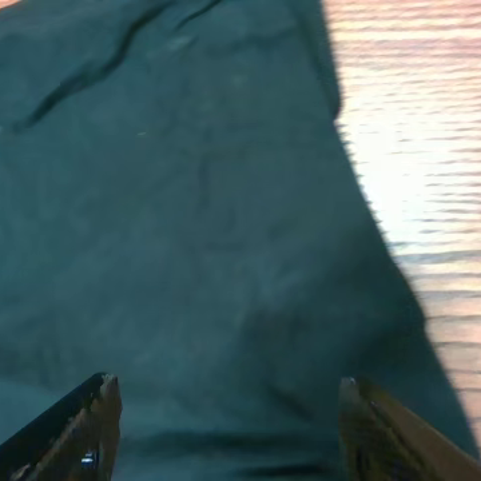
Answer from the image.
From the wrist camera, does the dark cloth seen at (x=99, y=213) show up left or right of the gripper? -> left
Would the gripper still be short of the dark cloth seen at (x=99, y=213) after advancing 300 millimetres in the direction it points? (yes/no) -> no
